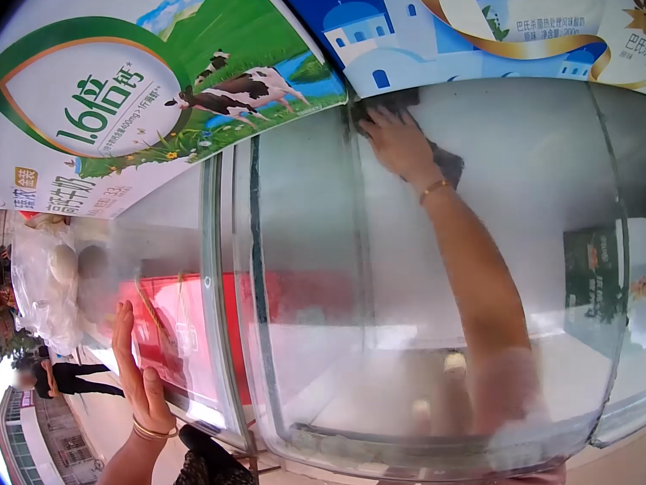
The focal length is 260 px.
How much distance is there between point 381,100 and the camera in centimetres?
43.1

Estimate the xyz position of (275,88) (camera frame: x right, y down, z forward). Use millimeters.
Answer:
(-25, -76, 114)

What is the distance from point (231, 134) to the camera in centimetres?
15.3

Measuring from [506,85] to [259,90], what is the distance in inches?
19.06

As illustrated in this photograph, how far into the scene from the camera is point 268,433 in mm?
158

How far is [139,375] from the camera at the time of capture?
188mm

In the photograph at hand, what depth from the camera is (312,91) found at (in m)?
0.121

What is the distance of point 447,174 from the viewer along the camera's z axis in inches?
14.84

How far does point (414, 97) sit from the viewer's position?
1.326ft

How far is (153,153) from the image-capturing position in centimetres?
14.9

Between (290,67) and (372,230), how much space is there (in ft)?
1.140

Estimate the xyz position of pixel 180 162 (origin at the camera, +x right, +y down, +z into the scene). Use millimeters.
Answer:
(-112, -63, 179)

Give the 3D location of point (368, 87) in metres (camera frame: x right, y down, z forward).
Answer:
(0.024, -0.086, 0.126)

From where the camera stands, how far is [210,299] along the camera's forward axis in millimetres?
173
